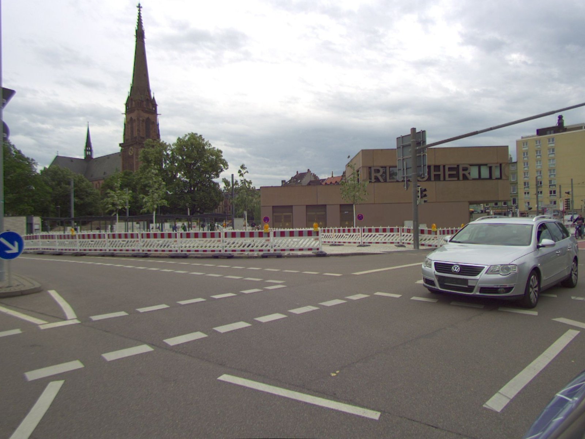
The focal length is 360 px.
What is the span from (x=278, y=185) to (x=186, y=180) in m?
49.2

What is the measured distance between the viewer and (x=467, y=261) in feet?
20.2

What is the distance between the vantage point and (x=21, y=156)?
75519 mm

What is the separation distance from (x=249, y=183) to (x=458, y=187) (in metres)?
18.8

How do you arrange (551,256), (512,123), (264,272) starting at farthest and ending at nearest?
(512,123) > (264,272) > (551,256)

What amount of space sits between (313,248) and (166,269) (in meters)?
6.77

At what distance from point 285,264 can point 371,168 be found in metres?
22.2

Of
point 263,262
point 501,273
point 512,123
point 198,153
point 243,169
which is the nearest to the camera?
point 501,273

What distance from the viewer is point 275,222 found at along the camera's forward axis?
32525 mm

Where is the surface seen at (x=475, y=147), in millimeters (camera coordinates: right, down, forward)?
(15942, -6028, 32407)

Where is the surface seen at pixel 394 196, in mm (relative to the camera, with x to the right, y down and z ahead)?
(8957, -1926, 32336)

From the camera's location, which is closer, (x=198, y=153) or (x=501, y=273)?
(x=501, y=273)

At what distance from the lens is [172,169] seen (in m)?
73.6

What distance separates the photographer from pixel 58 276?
9.86 meters

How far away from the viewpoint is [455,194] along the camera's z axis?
106 ft

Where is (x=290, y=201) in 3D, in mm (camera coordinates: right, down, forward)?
(-163, -1519, 32200)

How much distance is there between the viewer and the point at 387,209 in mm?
32276

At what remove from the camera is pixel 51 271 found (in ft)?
35.3

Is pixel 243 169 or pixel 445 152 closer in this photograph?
pixel 243 169

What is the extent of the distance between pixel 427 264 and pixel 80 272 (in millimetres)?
9664

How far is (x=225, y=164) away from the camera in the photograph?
75.8 m

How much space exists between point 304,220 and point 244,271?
22.0 meters
